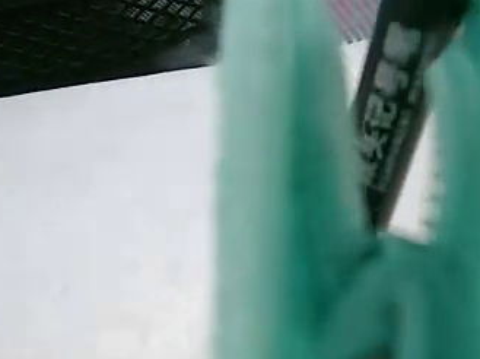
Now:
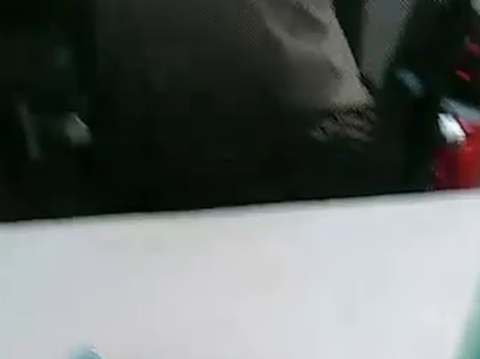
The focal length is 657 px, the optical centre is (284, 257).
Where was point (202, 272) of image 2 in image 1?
out of view
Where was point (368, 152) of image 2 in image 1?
[174, 12]
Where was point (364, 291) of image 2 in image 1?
[166, 166]
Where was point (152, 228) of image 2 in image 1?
out of view
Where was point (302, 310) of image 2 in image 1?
[87, 199]
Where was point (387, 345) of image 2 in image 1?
[199, 228]
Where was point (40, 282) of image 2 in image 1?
out of view
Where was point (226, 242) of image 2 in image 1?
out of view
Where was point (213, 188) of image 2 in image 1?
out of view
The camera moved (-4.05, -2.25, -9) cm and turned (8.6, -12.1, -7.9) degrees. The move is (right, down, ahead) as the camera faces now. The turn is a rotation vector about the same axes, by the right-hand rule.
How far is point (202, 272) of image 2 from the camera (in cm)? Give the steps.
In image 1: out of view, so can't triangulate
Estimated depth ≈ 49.1 cm
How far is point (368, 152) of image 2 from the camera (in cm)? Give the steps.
In image 1: (174, 12)
Lens distortion: small
With the camera's turn undone = (174, 12) rotated by (-8.6, 12.1, 7.9) degrees = (342, 118)
Parallax in y = 118 - 152 = -34 px
Pixels from centre = 118 - 257 = -139 px
Depth = (focal length · move down - pixels from centre · move ahead) / parallax = (657 · (-2.25) - (-139) · (-9)) / (-34) = (-1478.25 - 1251) / (-34) = -2729.25 / (-34) = 80.3 cm
